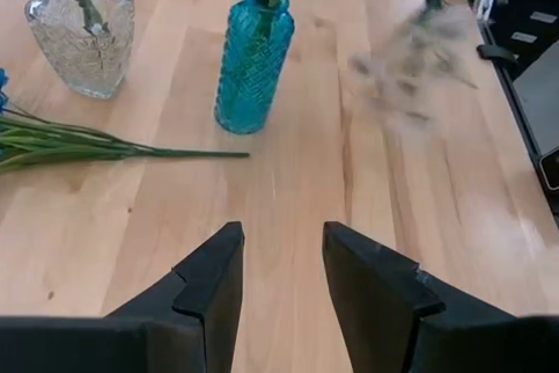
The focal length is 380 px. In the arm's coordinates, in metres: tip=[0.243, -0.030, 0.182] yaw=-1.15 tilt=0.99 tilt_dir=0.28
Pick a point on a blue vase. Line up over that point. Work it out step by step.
Blue vase: pixel (259, 26)
Going straight down, the gripper lands at: (210, 364)
Gap right in the picture ~ 0.012 m
Gap up in the picture ~ 0.217 m
Picture right, in the arm's axes = (cos(yaw), sin(yaw)) = (cos(-1.15), sin(-1.15)) = (0.408, -0.913)
Picture up, in the arm's axes = (-sin(yaw), cos(yaw)) = (0.913, 0.408)
Move = gap right * picture right + gap up * picture up = 0.012 * (0.408, -0.913) + 0.217 * (0.913, 0.408) = (0.203, 0.078) m
New position = tip + move = (0.243, -0.030) + (0.203, 0.078) = (0.446, 0.048) m
Distance to move = sqrt(0.203**2 + 0.078**2) = 0.217 m
Lined up before moving (within 0.02 m)? 0.217 >= 0.02, so no
